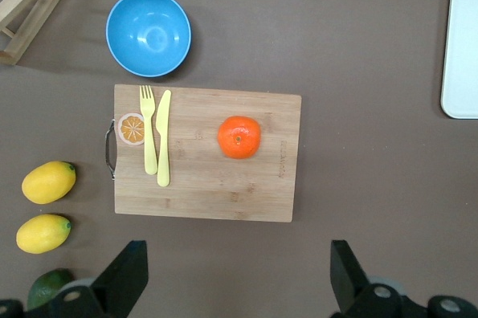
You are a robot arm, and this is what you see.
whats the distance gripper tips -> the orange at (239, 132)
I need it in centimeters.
34.6 cm

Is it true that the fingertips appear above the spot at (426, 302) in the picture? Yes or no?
yes

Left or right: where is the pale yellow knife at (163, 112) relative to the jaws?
left

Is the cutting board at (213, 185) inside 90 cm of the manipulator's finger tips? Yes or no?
yes

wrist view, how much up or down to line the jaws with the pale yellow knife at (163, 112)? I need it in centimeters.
up by 5.9 cm

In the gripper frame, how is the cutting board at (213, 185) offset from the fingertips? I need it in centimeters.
left by 7.5 cm, then down by 7.6 cm, then forward by 40.0 cm

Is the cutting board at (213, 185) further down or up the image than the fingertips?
up

